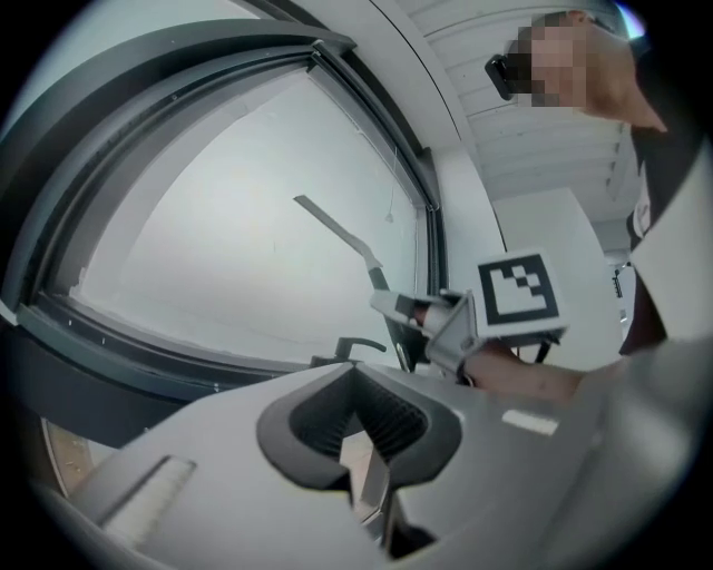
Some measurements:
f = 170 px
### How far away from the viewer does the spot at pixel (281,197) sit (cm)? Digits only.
25.4

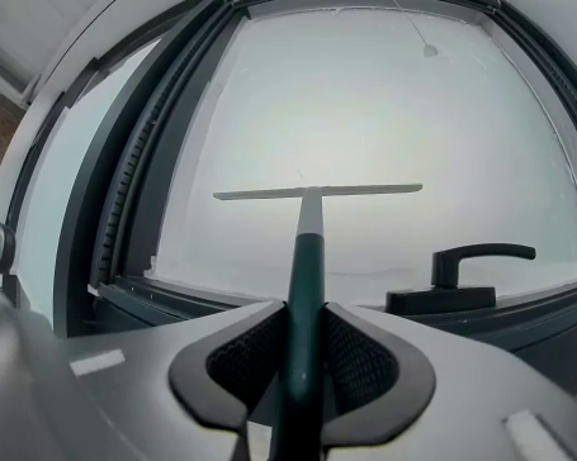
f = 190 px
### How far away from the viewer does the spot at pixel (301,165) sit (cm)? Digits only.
24.6

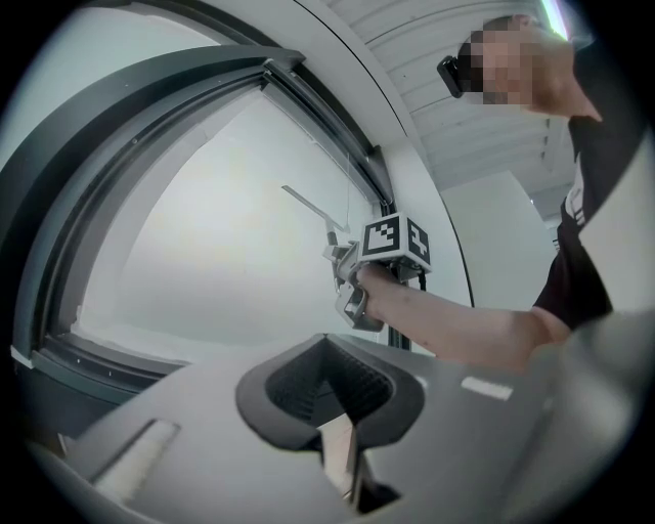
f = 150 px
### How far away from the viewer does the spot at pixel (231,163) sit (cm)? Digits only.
25.5

